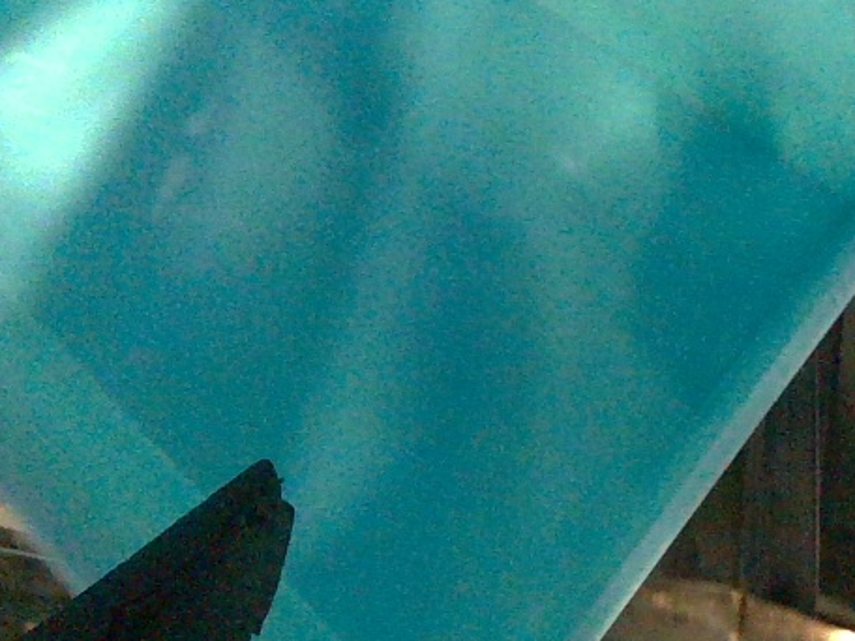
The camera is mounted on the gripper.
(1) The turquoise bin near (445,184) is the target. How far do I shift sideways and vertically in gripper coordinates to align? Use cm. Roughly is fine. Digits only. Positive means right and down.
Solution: (-4, 2)
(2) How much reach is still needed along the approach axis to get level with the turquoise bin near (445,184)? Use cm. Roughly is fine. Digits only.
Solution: 18
